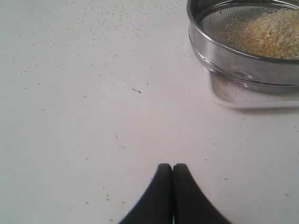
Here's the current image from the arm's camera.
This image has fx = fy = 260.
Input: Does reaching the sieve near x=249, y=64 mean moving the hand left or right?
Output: right
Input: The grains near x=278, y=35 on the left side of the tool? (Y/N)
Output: N
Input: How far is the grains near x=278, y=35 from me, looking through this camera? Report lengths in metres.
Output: 0.322 metres
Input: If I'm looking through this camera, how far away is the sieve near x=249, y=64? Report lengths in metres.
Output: 0.268 metres
